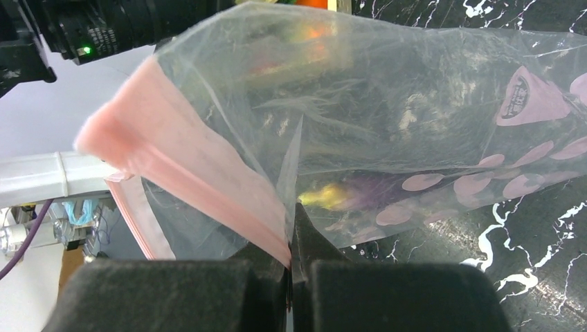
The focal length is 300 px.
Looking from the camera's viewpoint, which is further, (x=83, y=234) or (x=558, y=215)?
(x=83, y=234)

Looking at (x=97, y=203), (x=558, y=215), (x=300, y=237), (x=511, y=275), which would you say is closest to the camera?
(x=300, y=237)

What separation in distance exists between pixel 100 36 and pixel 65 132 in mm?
583

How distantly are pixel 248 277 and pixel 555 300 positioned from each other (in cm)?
38.1

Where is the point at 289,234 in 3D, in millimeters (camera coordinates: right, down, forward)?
(-2, 22, 102)

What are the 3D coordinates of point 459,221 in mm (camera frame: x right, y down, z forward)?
(187, 59, 337)

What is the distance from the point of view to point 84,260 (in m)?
0.857

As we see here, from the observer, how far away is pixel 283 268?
0.246ft

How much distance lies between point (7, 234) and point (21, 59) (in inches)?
28.57

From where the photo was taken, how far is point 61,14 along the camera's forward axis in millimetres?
210

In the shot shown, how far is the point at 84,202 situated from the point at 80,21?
2.308 ft

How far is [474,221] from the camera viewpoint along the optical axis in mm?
329

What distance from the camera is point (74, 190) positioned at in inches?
16.25

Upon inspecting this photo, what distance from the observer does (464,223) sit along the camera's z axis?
13.15 inches

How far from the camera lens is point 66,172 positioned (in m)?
0.400

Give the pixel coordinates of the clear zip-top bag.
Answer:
(416, 103)

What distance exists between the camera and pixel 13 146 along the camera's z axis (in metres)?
0.621

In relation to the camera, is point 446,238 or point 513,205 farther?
point 446,238
